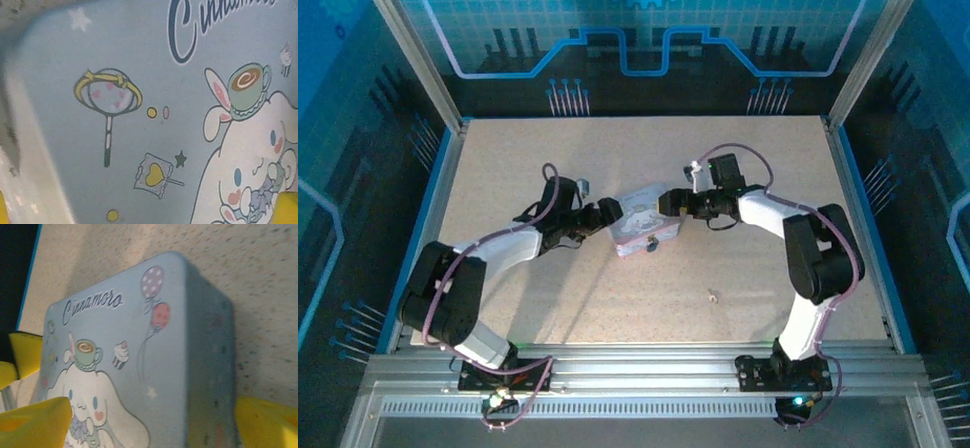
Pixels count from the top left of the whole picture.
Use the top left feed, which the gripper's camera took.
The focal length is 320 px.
- What depth would a depth sensor at the camera report for the tin lid at pixel (x=143, y=138) (cm)? Use a full sentence.
- Seen from the camera, the tin lid at pixel (x=143, y=138) lies at a depth of 9.8 cm.
- What's the distance to the spot at pixel (x=210, y=51) from the camera position (cm)? Use a full sentence.
- The spot at pixel (x=210, y=51) lies at roughly 11.9 cm from the camera.
- How much distance lies between the spot at pixel (x=210, y=51) and the tin lid at pixel (x=143, y=138), point to point (cm)? Use a full sentence.
- A string stretched from the spot at pixel (x=210, y=51) to the tin lid at pixel (x=143, y=138) would measure 4.4 cm.
- Work out how far the spot at pixel (x=207, y=121) is from the camera's viewpoint. Give it in cm. Use a full sentence.
- Relative to the camera, the spot at pixel (x=207, y=121) sits at a depth of 12.1 cm.
- Can you estimate how far the spot at pixel (x=52, y=87) is from the spot at pixel (x=166, y=150) (cm)? Use a full sentence.
- Between the spot at pixel (x=166, y=150) and the spot at pixel (x=52, y=87), the distance is 4.5 cm.
